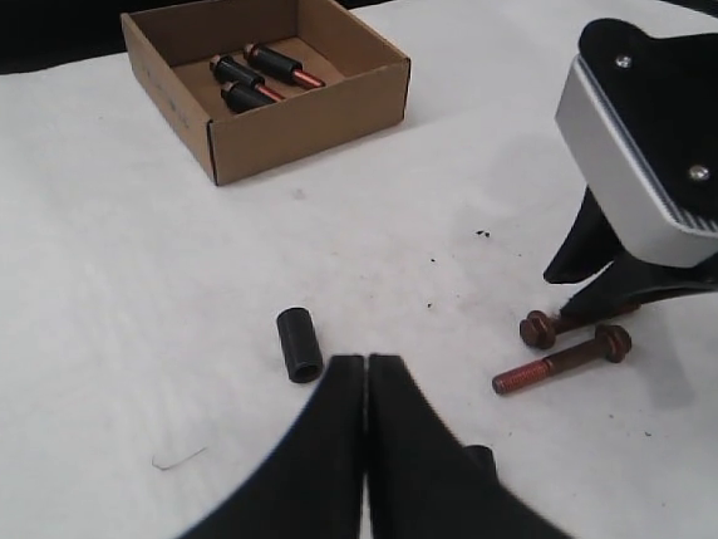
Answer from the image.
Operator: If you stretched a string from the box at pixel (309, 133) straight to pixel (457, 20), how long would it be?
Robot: 242 millimeters
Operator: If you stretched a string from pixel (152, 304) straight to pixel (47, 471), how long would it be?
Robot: 89 millimeters
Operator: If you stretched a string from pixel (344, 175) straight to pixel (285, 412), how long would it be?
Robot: 168 millimeters
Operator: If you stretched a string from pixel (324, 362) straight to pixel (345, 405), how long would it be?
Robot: 210 millimeters
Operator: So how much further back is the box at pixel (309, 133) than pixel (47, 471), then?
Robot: 127 millimeters
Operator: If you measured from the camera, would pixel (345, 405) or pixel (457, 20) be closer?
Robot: pixel (345, 405)
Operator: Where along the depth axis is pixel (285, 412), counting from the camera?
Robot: 286 millimeters
